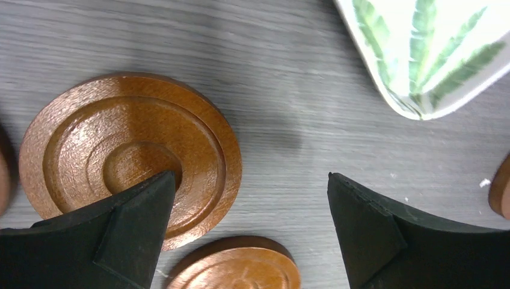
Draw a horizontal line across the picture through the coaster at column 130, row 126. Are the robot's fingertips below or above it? below
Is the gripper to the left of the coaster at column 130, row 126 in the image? no
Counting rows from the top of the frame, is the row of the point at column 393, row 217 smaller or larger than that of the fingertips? larger
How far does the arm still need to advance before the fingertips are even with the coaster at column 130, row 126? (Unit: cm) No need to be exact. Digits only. 1
